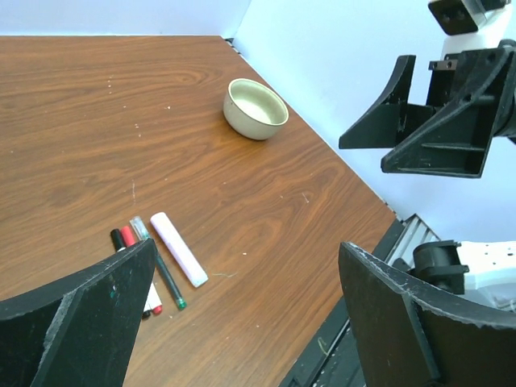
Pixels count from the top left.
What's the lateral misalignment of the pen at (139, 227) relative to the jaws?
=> left by 16 centimeters
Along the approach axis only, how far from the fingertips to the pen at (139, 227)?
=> 18 centimeters
